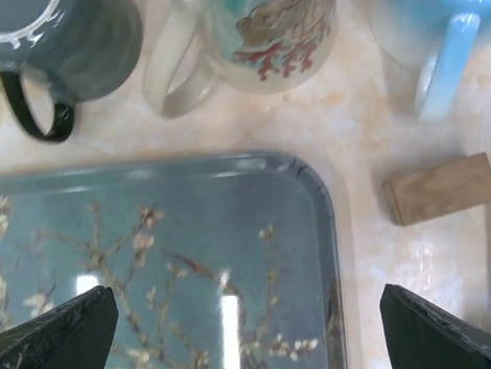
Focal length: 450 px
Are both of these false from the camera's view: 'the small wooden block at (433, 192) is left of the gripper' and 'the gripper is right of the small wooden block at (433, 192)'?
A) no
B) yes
B
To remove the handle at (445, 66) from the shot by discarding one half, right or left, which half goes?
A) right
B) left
A
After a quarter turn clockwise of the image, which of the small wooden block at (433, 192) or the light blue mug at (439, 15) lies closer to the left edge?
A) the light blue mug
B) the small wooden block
B
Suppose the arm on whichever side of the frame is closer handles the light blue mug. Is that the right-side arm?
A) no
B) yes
B
